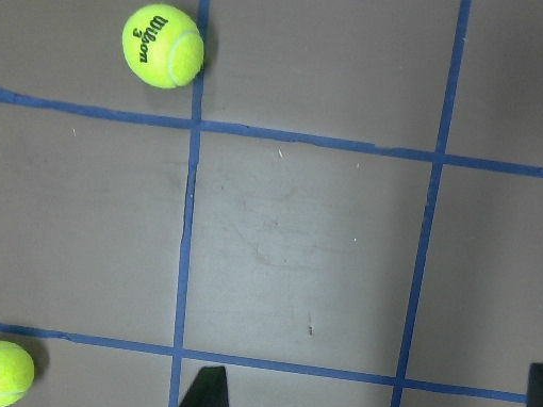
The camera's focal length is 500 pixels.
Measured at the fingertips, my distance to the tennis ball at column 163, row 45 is 14.1 inches.
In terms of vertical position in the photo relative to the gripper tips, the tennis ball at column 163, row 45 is further up.
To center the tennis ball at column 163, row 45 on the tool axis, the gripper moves 6.4 inches to the left and 6.1 inches up.
